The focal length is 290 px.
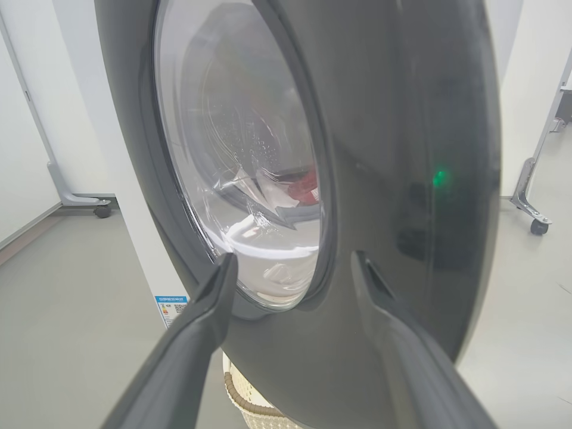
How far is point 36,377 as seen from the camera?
0.52m

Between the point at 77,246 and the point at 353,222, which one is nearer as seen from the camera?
the point at 353,222

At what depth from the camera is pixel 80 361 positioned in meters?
0.56

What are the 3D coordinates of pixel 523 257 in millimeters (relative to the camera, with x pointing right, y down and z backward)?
(854, 154, -1004)

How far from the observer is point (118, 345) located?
59.7 cm

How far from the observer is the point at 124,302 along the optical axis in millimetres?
699

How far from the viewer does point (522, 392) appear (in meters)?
0.56

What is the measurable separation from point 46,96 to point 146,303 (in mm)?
750

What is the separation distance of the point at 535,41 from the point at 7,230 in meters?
1.65

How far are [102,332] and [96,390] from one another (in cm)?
13.9

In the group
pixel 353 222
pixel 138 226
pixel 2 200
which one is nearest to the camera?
pixel 353 222

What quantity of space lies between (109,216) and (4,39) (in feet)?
1.93

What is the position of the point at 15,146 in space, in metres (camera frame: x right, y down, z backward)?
(-0.824, -0.209, -0.870)

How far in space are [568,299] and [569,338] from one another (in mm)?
188

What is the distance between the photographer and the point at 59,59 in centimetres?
85.3

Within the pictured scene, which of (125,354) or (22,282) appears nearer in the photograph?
(125,354)

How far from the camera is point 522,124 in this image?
0.91m

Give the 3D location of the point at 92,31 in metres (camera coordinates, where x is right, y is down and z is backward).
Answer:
(-0.233, -0.221, -0.350)

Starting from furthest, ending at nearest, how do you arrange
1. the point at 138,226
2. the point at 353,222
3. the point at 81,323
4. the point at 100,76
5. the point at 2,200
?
the point at 2,200
the point at 81,323
the point at 138,226
the point at 100,76
the point at 353,222

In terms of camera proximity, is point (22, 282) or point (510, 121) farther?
point (510, 121)

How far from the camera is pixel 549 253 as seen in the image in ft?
3.40

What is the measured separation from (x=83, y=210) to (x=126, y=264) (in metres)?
0.42

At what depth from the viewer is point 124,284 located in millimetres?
754
